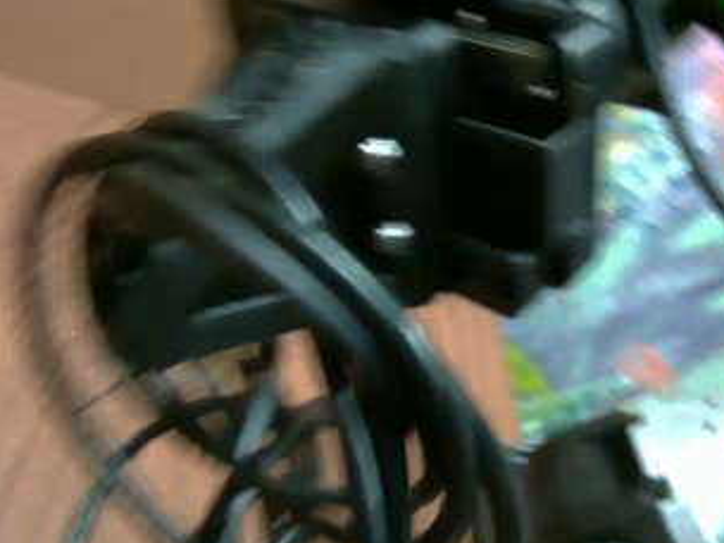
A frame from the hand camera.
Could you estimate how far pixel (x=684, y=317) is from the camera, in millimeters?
about 1033 millimeters
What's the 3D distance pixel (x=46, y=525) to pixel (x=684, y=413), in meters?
about 0.361 meters
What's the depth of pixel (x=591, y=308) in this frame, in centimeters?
about 102.5 centimeters
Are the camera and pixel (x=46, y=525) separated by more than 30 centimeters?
yes
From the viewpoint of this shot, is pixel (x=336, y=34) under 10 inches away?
yes
